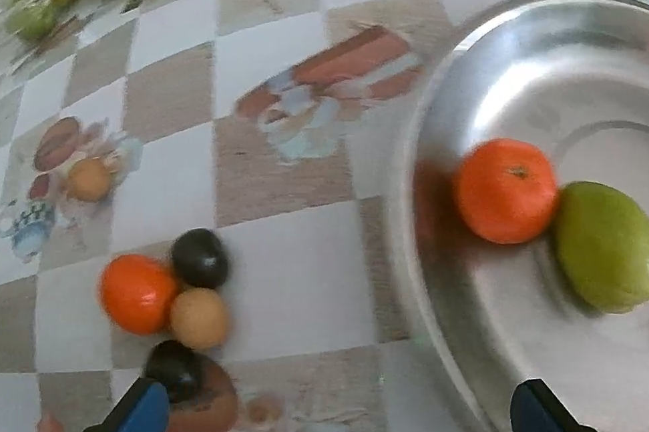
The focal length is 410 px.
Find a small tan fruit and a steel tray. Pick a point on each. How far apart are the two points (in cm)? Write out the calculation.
Small tan fruit: pixel (199, 319), depth: about 15.0 cm
Steel tray: pixel (638, 28), depth: about 13.7 cm
Difference in the image plane: about 24.6 cm
Depth difference = 15.0 - 13.7 = 1.3 cm
Distance = sqrt(difference in the image plane^2 + depth difference^2) = sqrt(24.6^2 + 1.3^2) = 24.6 cm
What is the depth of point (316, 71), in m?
0.188
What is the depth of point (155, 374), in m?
0.151
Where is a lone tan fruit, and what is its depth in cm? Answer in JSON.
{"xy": [91, 178], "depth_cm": 18.5}
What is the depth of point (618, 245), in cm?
11.3
